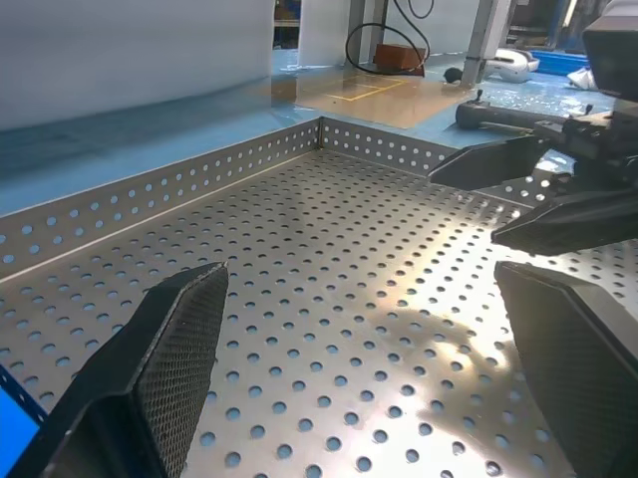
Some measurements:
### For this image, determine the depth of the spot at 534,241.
18.1 centimetres.

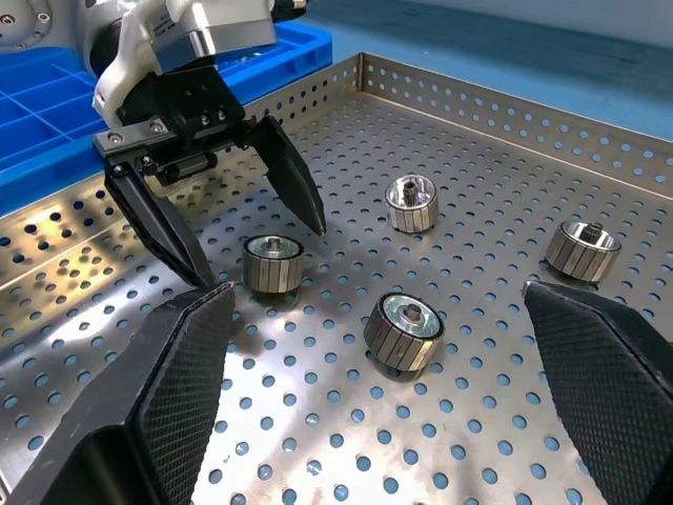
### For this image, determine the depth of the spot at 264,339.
22.6 centimetres.

